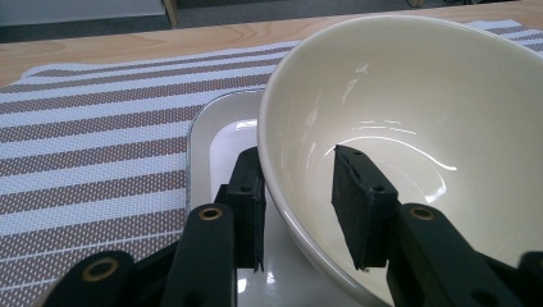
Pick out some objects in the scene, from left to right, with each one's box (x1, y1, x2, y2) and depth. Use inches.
- striped woven placemat: [0, 20, 543, 306]; 6.2 in
- white tray: [187, 91, 359, 307]; 6.6 in

